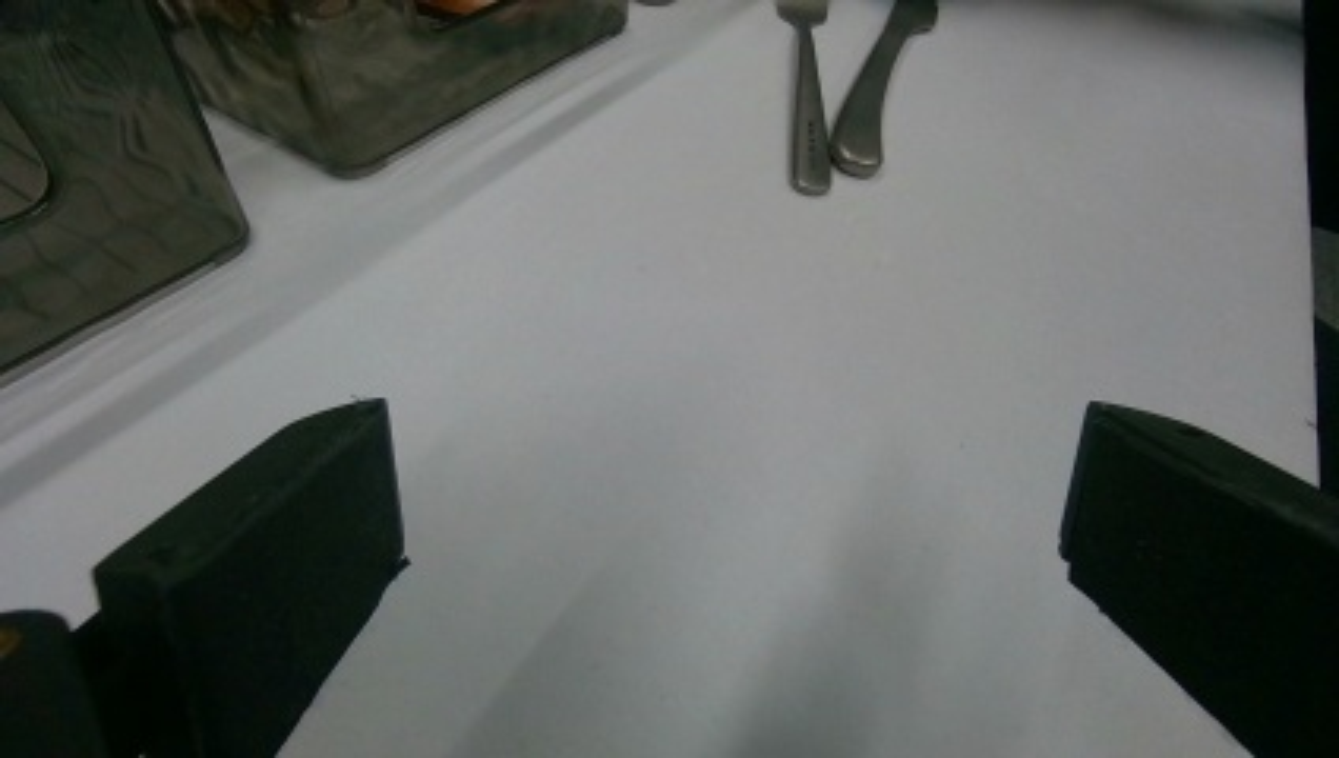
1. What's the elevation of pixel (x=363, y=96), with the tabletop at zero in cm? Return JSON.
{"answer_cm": 2.4}
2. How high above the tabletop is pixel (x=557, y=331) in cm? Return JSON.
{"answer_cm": 0.0}
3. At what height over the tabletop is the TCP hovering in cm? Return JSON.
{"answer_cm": 3.9}
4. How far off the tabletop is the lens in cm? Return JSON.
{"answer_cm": 12.8}
